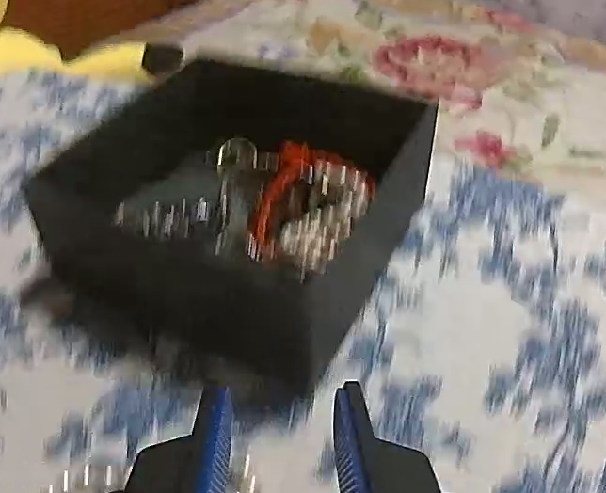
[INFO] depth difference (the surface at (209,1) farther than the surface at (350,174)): 97 cm
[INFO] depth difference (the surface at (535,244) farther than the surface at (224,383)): 5 cm
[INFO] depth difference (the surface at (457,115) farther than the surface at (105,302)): 66 cm
